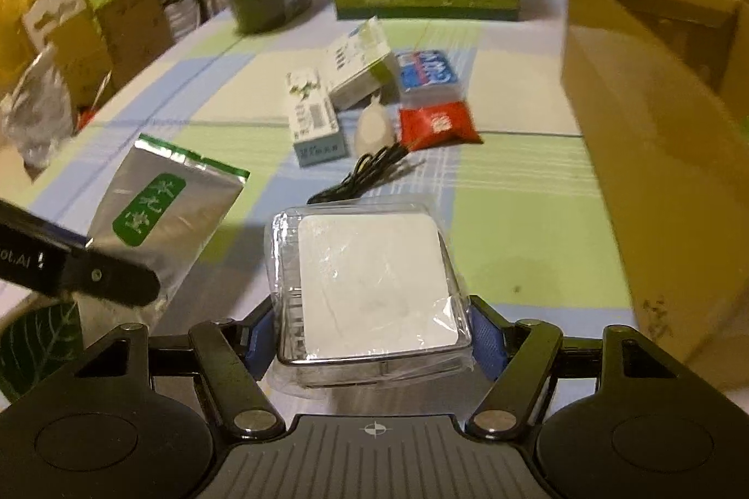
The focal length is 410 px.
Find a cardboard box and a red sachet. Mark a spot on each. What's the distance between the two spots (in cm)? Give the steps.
Cardboard box: pixel (669, 67), depth ≈ 14.4 cm
Red sachet: pixel (435, 126), depth ≈ 31.9 cm
Gap across the image ≈ 8.6 cm
Depth gap = 31.9 − 14.4 = 17.5 cm
Straight-line distance = √(gap across the image² + depth gap²) = √(8.6² + 17.5²) = 19.5 cm
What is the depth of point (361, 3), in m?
0.546
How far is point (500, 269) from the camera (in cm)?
22.9
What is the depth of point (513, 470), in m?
0.046
